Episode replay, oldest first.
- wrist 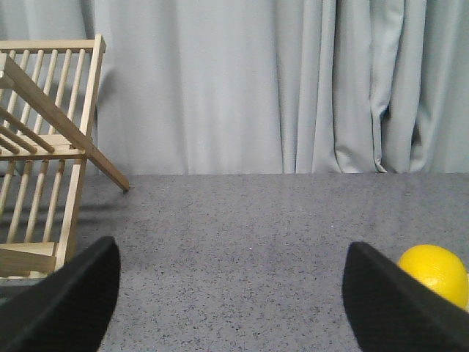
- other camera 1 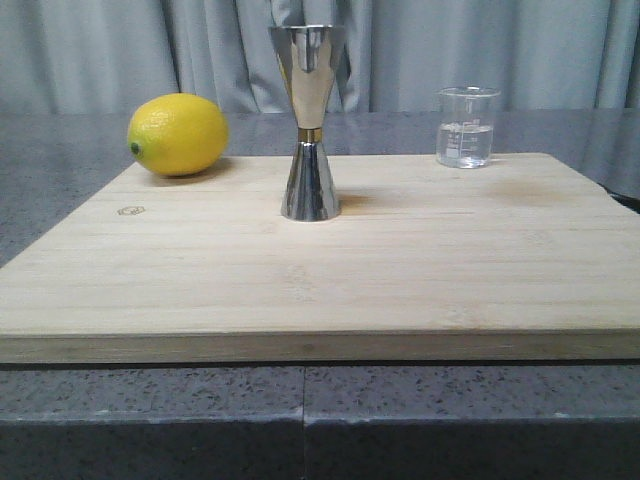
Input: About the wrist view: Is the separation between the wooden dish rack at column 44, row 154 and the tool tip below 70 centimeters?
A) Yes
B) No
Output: A)
